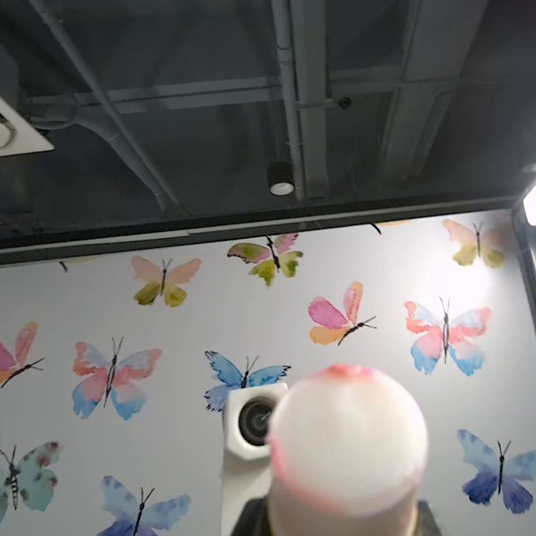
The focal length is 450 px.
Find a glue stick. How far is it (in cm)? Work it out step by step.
Location: (347, 424)
Endpoints: (267, 510), (415, 513)
Span in the image = sqrt((415 - 267)^2 + (513 - 510)^2) = 148 px
Actual span: about 2.2 cm
Distance from the camera = focal length * actual span / span in the image = 450 * 2.2 / 148 = 6.7 cm
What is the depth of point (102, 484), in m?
0.671
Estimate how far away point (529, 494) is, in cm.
68.5
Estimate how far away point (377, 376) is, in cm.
6.9
